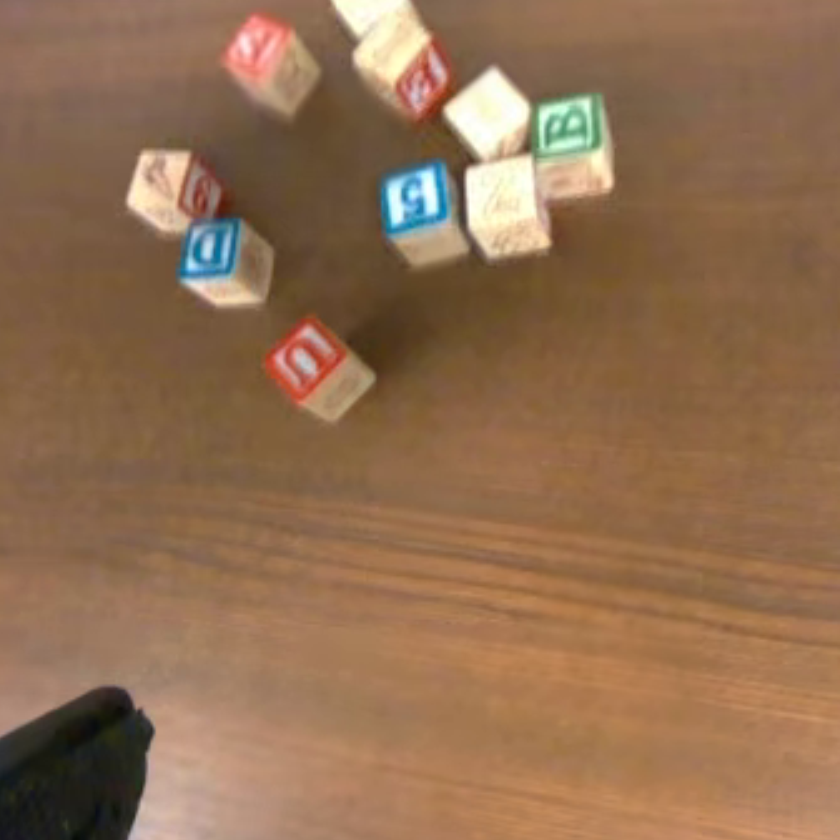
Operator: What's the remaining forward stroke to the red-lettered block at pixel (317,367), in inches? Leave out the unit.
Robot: 10.1
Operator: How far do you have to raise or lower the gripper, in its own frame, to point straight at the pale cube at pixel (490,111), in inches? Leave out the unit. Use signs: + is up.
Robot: +2.1
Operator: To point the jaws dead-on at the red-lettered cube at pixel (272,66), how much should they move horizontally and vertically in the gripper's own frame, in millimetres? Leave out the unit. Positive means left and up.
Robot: +131, +71
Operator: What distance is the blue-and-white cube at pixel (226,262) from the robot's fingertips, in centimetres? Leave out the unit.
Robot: 33.3
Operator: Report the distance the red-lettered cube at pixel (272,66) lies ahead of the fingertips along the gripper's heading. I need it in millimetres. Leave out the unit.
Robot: 371
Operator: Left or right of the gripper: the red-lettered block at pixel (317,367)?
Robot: left
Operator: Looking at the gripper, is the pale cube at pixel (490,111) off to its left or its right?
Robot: left
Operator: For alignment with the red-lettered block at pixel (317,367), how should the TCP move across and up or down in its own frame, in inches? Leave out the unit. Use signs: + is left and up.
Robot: +3.6, -1.8
